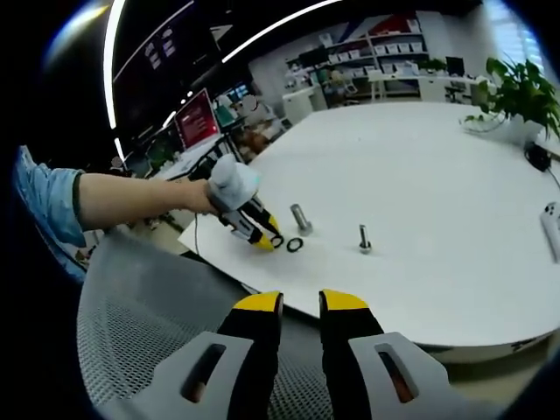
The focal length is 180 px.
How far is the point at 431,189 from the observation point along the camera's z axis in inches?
12.58

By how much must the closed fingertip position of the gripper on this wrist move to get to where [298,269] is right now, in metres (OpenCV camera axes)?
(-0.001, 0.050, 0.188)

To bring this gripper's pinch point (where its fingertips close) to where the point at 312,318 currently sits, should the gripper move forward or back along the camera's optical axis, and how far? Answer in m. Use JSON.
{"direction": "forward", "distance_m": 0.115}

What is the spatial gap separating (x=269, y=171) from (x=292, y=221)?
318 millimetres

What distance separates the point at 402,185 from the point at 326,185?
0.635ft

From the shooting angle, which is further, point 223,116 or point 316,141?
point 223,116

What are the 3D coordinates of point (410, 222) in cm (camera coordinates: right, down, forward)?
(21.4, 2.2, 28.9)

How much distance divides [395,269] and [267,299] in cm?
23.1

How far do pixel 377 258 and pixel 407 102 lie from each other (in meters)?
1.045

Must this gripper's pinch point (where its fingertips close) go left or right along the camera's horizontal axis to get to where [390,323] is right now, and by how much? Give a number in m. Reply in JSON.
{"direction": "right", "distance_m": 0.118}

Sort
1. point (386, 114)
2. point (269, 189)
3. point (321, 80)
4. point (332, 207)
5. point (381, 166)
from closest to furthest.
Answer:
point (332, 207) → point (381, 166) → point (269, 189) → point (386, 114) → point (321, 80)

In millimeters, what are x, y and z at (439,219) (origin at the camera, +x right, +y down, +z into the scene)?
(270, 16, 263)

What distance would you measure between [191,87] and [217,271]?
5727mm

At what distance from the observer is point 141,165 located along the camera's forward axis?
3.670m

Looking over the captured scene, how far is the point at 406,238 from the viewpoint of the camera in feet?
0.892

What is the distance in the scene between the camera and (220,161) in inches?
9.48

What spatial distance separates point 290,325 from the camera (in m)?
0.241

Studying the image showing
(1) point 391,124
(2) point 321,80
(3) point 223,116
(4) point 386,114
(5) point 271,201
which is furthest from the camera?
(2) point 321,80

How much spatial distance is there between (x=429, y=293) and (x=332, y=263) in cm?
16.8

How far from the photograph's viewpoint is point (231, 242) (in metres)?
0.447

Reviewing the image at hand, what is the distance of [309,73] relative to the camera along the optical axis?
3.510 metres

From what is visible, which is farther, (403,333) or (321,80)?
(321,80)

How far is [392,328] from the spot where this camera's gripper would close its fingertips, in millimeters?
164

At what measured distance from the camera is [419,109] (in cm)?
67.2

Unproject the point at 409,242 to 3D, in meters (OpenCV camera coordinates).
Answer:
(0.194, 0.054, 0.264)

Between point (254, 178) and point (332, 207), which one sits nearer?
point (254, 178)

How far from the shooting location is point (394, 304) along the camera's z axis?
8.05 inches
